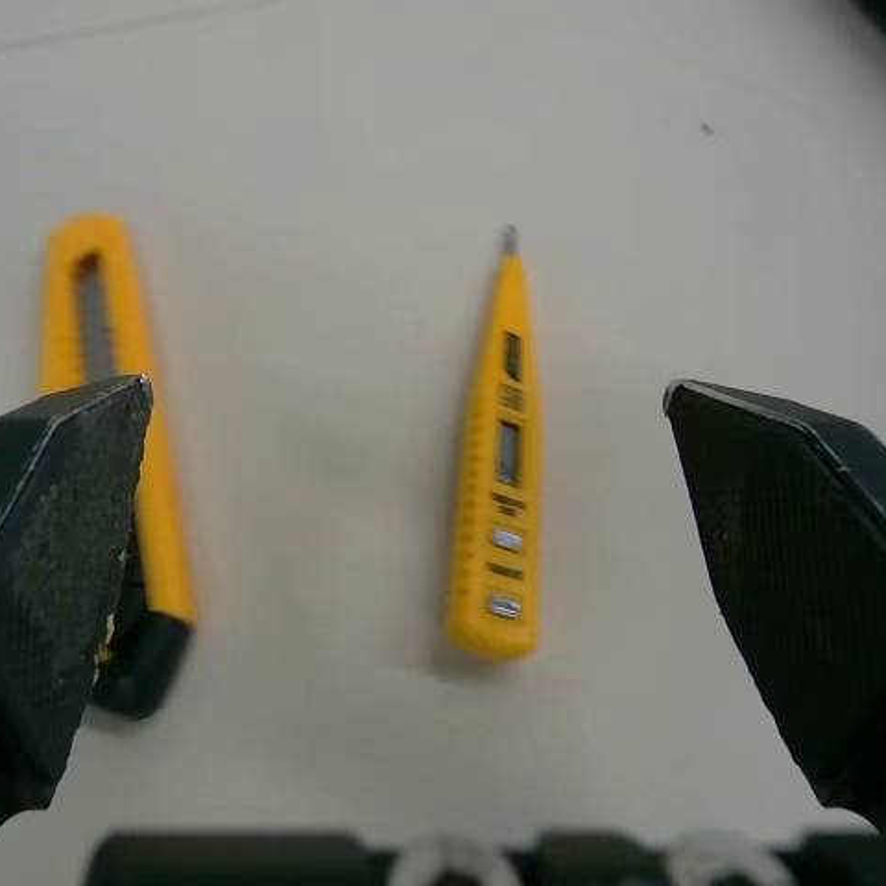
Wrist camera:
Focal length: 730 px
Could you estimate how far the yellow tester pen @ (491,613) is from the camera? [inches] Tell me briefly.
Around 5.4 inches.
Not the length, the width: how wide is the yellow tester pen @ (491,613)? [inches] Tell me briefly.
0.7 inches wide.
